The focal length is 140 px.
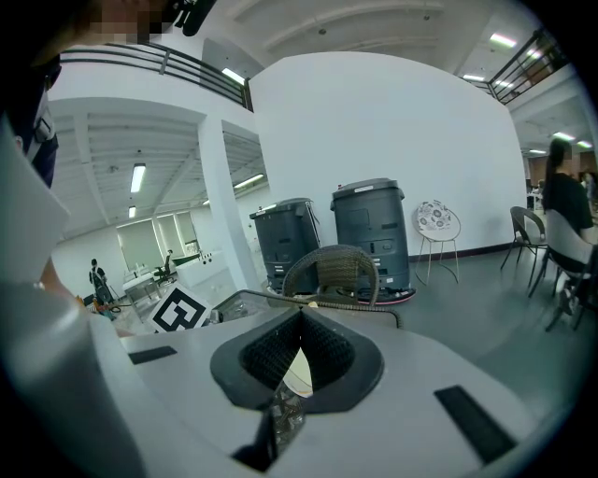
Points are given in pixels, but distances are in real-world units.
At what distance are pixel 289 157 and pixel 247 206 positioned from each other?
3.761 meters

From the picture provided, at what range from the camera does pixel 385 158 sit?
1.408m

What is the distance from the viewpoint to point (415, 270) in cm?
136.9

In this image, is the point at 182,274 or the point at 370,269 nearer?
the point at 370,269

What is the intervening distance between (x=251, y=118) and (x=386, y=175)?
219.5 centimetres

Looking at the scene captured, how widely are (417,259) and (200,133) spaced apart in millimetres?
3109

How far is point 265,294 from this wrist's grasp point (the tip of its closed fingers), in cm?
46.0

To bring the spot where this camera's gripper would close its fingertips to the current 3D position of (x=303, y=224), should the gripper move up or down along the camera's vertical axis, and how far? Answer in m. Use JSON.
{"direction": "up", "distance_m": 0.179}

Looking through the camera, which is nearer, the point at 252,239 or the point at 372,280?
the point at 372,280

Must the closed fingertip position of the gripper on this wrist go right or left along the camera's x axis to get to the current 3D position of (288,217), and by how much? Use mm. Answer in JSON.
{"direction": "left", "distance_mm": 108}

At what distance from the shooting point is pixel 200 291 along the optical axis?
9.323 feet

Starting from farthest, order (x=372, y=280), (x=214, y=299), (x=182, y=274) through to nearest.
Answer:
(x=182, y=274), (x=214, y=299), (x=372, y=280)

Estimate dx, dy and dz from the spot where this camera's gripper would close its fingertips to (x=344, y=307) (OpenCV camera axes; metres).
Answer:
(0.130, 0.146, 0.263)

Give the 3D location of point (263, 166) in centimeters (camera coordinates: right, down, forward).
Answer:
(-106.6, -199.6, 363.3)

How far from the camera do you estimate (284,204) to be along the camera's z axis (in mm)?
1230

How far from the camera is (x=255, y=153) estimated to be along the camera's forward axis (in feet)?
9.754

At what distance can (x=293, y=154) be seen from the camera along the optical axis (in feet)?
6.025

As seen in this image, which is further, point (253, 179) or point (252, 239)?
point (252, 239)

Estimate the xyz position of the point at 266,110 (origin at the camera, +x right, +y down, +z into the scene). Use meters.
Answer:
(-0.551, -2.042, 1.774)

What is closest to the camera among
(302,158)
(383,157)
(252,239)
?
(383,157)

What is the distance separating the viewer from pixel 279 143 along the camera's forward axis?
1862 mm

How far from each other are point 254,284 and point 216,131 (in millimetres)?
1940

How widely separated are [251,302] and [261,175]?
4.024m

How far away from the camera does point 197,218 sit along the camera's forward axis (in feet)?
16.376

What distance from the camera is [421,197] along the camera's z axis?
1.338 metres

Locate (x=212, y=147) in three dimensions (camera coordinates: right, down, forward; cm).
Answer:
(-98.2, -99.9, 125.8)

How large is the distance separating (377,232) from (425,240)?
1.045 meters
